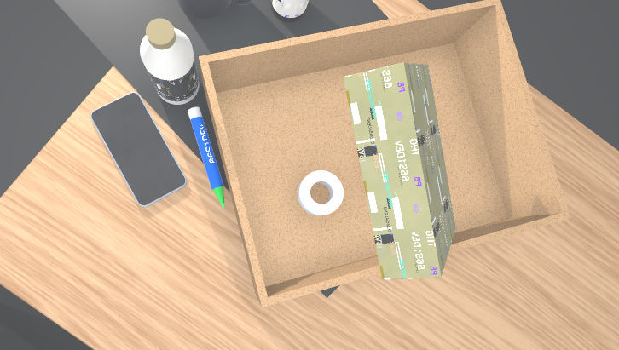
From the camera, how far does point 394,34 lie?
629mm

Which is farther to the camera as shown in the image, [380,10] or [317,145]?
[380,10]

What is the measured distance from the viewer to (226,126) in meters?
0.66

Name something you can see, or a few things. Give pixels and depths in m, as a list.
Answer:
- phone (138,149): 0.631 m
- marker (207,153): 0.635 m
- box (402,169): 0.450 m

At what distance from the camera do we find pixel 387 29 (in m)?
0.60

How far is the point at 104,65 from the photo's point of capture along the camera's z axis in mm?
1542

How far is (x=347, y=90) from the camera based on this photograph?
45.5 cm

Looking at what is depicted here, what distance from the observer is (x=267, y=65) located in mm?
611

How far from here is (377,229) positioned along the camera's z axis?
1.548 ft

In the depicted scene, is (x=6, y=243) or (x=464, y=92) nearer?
(x=6, y=243)

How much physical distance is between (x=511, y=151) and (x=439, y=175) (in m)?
0.19

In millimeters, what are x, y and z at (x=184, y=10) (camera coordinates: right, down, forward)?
(-181, -239, 676)

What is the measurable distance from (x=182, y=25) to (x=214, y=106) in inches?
7.99

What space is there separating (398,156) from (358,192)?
0.763ft

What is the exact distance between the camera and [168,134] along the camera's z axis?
649 millimetres

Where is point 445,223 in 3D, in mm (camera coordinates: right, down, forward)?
(152, 54, 527)

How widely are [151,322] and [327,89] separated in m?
0.41
